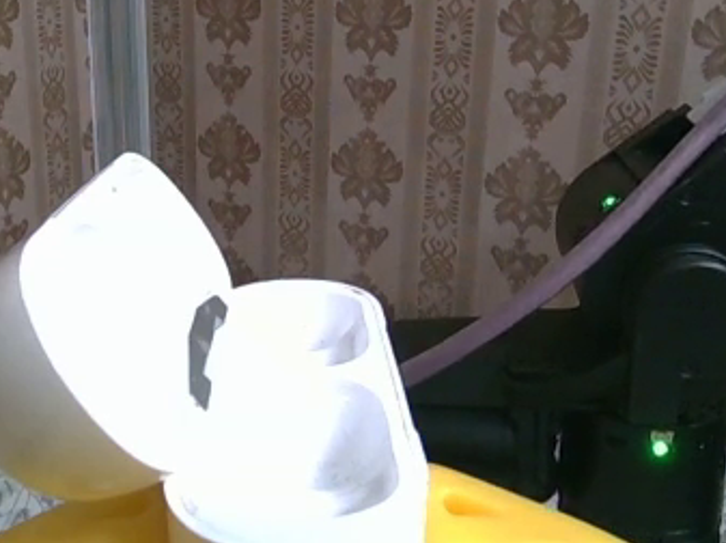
Taking depth into account, the spot at <18, 95> and the spot at <453, 526> are 718 mm apart.
Of the spot at <419, 106> and the spot at <444, 401>, the camera is farther from the spot at <419, 106>.
Relative to the camera, the spot at <18, 95> sits at a depth of 700 mm.
In the real scene, the spot at <257, 166> and the spot at <419, 106> are separated by 172 mm, point to point.
Measured from the camera, the spot at <319, 386> is 76 mm away.
